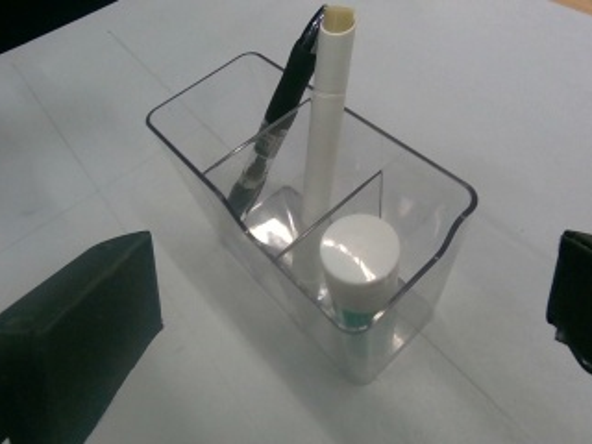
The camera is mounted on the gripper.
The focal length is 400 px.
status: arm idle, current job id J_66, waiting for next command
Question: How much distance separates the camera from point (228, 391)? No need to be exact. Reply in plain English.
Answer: Its depth is about 21 centimetres.

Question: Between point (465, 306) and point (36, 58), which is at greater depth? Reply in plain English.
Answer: Point (36, 58) sits farther back.

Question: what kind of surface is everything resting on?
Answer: a plain whitish-grey surface

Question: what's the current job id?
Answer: the current job id is J_66.

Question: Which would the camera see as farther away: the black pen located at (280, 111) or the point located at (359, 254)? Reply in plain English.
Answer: The black pen lies farther out.

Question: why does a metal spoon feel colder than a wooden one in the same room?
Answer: metal conducts heat away from your hand faster than wood does.

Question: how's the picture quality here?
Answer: it's a bit soft and grainy, with fairly dim lighting.

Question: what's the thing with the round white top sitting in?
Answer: a clear plastic divided container

